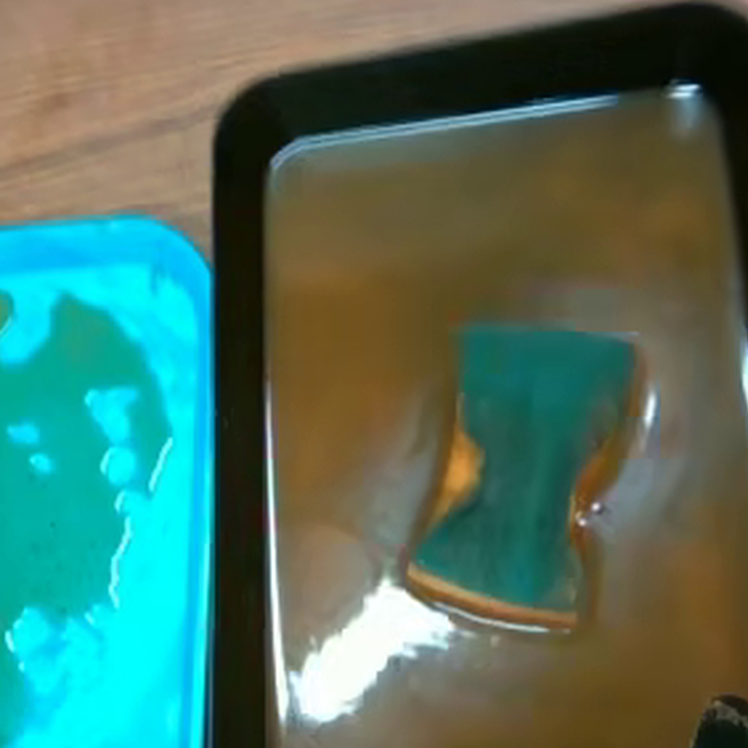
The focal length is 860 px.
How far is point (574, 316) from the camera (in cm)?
30.4
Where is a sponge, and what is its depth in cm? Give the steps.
Position in the image: (547, 401)
Opposite edges: (494, 619), (558, 329)
Apparent size = √((558 − 494)² + (619 − 329)²) = 297 px
True size ≈ 9.4 cm
Distance = focal length × true size ÷ apparent size = 860 × 9.4 ÷ 297 = 27.2 cm
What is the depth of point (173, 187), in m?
0.367
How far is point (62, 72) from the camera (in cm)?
39.9
